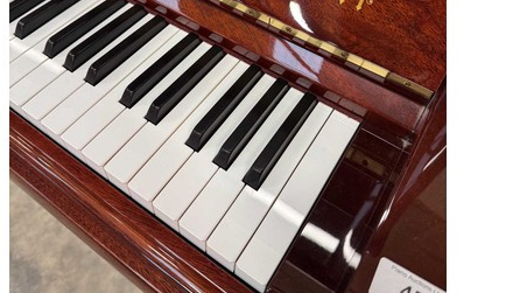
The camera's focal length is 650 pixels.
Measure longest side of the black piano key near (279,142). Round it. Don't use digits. Three inches
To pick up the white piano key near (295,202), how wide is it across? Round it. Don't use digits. One inch
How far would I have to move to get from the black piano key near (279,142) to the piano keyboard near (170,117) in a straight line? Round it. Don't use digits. Four inches
